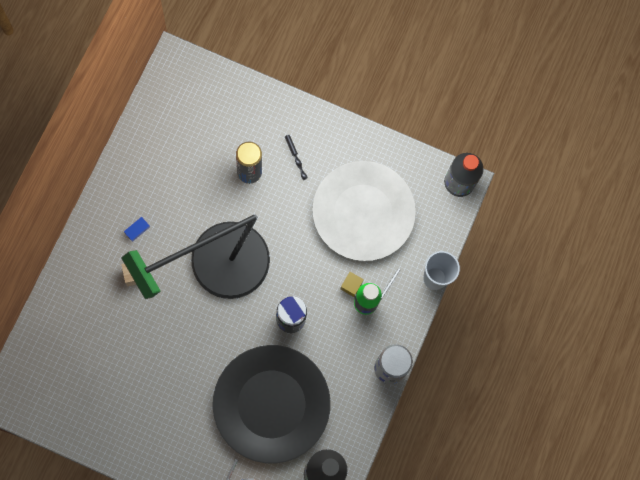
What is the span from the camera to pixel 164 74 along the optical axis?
2583mm

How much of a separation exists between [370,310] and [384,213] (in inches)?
8.81

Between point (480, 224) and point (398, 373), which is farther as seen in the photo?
point (480, 224)

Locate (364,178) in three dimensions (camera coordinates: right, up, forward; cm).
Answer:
(9.5, 13.1, 254.0)

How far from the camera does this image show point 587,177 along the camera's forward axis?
3.307 m

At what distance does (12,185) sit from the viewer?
3.228 metres

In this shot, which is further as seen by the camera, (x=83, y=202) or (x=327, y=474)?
(x=83, y=202)

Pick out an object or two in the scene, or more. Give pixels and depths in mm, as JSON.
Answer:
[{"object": "bottle", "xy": [367, 298], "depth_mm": 2366}, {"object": "can", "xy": [393, 364], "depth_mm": 2337}]

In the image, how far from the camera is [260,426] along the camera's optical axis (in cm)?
241.5

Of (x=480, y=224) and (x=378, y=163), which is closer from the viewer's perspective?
(x=378, y=163)

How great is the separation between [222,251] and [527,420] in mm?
1098

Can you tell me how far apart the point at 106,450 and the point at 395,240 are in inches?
28.73

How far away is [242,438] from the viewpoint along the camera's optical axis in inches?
94.50

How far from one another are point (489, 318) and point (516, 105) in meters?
0.612

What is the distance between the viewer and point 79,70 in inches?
86.44

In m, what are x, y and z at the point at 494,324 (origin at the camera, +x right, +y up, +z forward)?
(0.468, -0.226, 3.200)

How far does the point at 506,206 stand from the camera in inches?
129.03

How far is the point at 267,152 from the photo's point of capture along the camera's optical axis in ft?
8.375
